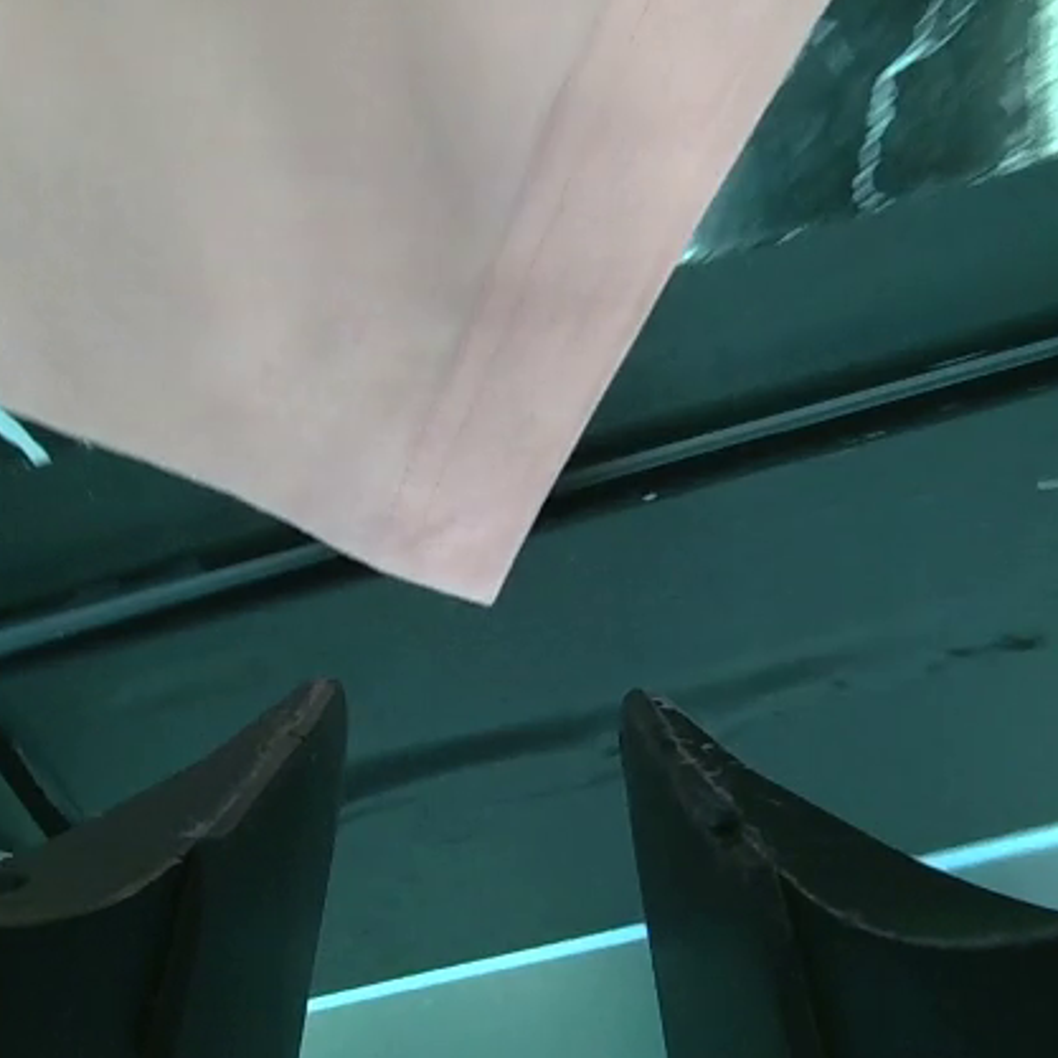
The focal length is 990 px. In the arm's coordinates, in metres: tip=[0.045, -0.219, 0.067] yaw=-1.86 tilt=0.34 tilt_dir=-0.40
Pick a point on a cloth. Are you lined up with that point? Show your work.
Cloth: pixel (318, 242)
Going straight down, the gripper lands at: (473, 538)
Gap right in the picture: about -0.028 m
Gap up in the picture: about 0.058 m
Picture right, in the arm's axes = (cos(yaw), sin(yaw)) = (cos(-1.86), sin(-1.86)) = (-0.285, -0.958)
Picture up, in the arm's axes = (-sin(yaw), cos(yaw)) = (0.958, -0.285)
Move = gap right * picture right + gap up * picture up = -0.028 * (-0.285, -0.958) + 0.058 * (0.958, -0.285) = (0.064, 0.010) m
Goal = tip + move = (0.045, -0.219) + (0.064, 0.010) = (0.109, -0.209) m
Distance to move = sqrt(0.064^2 + 0.010^2) = 0.065 m
Lined up (within 0.02 m)? 0.065 >= 0.02, so no
